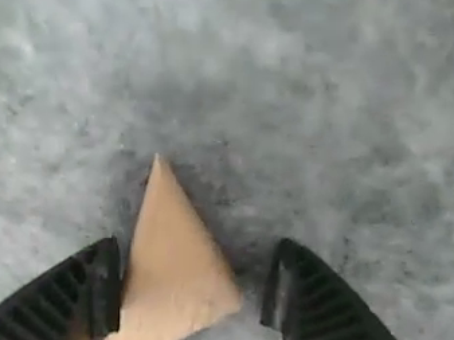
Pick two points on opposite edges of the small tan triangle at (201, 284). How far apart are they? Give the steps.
True size ≈ 2.4 cm
Opposite edges: (129, 265), (241, 296)
Size in pixels = √((241 − 129)² + (296 − 265)²) = 116 px
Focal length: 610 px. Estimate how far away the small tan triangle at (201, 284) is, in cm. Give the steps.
Distance = focal length × true size ÷ size in pixels = 610 × 2.4 ÷ 116 = 12.6 cm
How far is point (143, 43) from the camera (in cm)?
10.9
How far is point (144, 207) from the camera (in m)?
0.12
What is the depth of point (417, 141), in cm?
11.5
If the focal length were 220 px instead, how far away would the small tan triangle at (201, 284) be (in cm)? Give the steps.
Distance = focal length × true size ÷ size in pixels = 220 × 2.4 ÷ 116 = 4.6 cm
